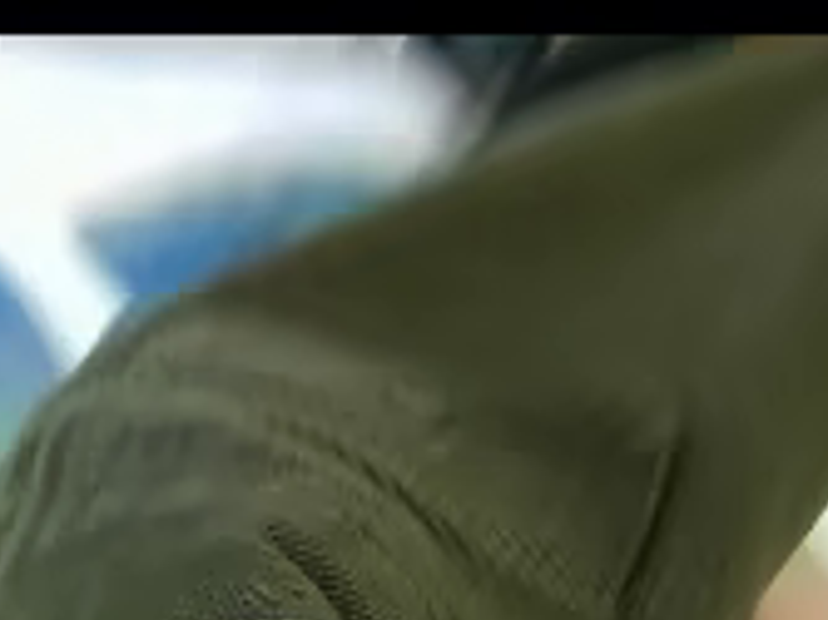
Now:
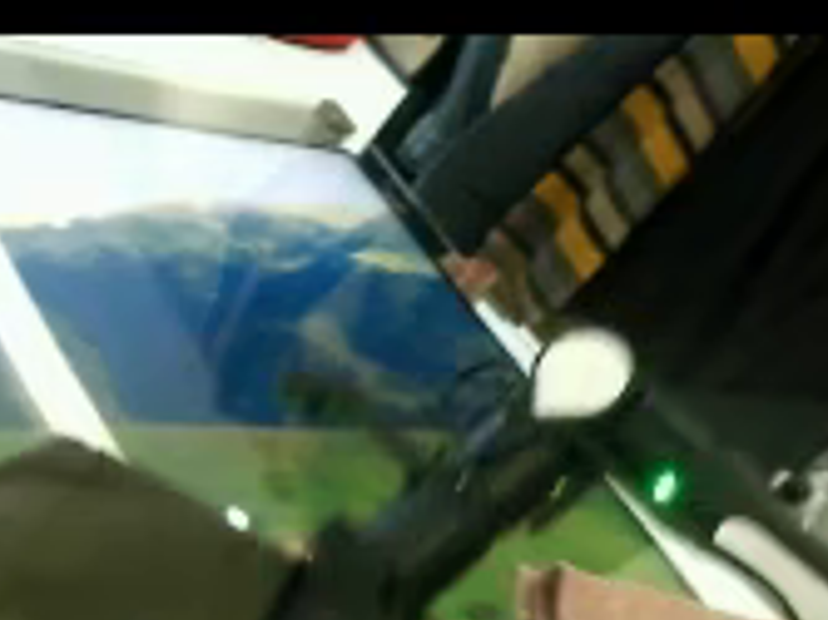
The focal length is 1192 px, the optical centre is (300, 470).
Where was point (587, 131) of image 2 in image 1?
out of view
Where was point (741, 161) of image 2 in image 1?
out of view
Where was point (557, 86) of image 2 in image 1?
out of view
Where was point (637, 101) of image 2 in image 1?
out of view
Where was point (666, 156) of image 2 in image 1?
out of view
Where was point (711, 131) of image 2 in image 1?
out of view
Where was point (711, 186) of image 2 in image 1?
out of view
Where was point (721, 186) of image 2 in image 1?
out of view
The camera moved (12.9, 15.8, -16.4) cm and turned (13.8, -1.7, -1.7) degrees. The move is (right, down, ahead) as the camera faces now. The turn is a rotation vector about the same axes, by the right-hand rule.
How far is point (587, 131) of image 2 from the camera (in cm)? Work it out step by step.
Same point in image 1: out of view, so can't triangulate
Estimated depth ≈ 109.0 cm
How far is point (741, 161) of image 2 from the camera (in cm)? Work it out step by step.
Same point in image 1: out of view, so can't triangulate
Estimated depth ≈ 107.8 cm
